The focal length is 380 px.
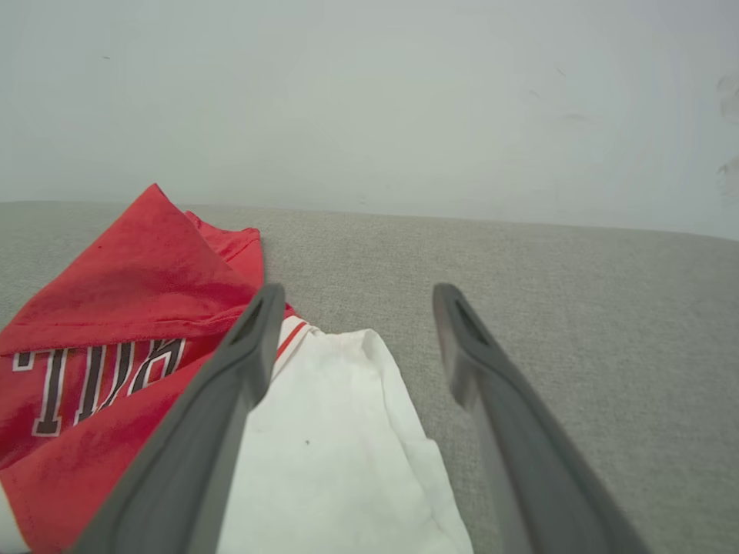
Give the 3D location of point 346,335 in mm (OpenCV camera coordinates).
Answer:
(-14, 35, 222)

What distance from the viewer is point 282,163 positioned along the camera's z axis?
0.573 meters

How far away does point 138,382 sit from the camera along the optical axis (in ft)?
0.667

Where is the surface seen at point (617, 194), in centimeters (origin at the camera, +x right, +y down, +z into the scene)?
(33.0, -11.0, 50.5)

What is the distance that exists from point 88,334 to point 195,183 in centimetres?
48.2

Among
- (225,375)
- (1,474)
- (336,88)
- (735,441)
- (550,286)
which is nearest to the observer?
(225,375)

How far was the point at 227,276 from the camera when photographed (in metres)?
0.246

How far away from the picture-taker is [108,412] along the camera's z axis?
0.179m

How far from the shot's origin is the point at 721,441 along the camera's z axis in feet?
0.631

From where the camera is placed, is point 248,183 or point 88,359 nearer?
point 88,359

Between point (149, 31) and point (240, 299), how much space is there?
486mm

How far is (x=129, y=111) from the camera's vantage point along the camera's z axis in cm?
57.1

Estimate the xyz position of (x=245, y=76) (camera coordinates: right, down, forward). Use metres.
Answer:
(-0.172, -0.279, 0.508)

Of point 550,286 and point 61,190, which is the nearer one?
point 550,286

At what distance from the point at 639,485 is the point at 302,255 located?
0.899 feet

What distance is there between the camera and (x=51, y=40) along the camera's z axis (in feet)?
1.727

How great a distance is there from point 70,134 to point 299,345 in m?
0.682

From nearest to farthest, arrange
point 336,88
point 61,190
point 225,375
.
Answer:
point 225,375 → point 336,88 → point 61,190

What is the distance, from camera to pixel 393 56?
18.17 inches

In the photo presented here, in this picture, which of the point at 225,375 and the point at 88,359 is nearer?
the point at 225,375

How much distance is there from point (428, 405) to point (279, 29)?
1.601ft

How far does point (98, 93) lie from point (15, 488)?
634mm

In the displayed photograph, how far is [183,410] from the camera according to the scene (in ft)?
0.221
